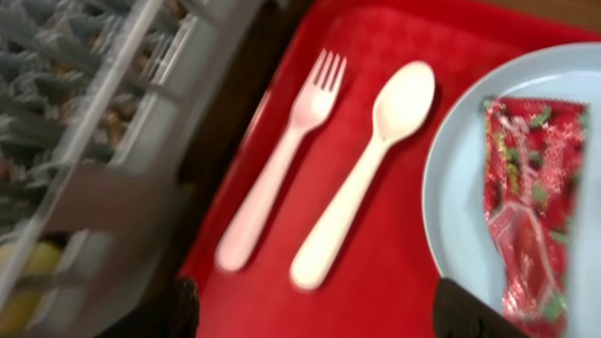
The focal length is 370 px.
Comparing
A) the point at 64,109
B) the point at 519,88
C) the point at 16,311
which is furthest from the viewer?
the point at 64,109

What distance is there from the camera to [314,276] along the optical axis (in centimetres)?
22.8

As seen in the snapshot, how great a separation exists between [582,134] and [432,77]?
90 mm

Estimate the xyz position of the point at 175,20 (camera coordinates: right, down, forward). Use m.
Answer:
(-0.067, -0.080, 0.198)

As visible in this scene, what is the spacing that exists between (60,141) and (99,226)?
12.4 cm

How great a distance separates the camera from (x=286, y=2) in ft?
0.890

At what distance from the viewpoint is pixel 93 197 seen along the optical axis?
0.632 ft

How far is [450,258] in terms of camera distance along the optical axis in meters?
0.217

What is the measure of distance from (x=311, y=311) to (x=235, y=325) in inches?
2.01

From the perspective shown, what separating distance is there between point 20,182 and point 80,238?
0.124 meters

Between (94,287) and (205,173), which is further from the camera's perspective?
(205,173)

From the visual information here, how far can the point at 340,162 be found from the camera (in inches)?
9.58

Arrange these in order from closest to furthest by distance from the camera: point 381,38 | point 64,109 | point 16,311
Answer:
point 16,311 → point 381,38 → point 64,109

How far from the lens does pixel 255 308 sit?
0.240 meters

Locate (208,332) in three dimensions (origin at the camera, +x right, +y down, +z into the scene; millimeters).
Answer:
(-59, 105, 244)

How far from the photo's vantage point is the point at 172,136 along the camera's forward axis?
8.85 inches

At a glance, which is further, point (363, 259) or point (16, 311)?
point (363, 259)

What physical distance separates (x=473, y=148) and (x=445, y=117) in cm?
2.6

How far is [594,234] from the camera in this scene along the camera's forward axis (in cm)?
20.1

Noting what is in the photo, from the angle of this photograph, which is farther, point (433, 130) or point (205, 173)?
point (205, 173)

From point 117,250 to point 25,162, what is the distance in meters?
0.134

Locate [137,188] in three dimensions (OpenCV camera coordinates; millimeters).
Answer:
(-93, 11, 217)

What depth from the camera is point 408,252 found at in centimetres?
22.4
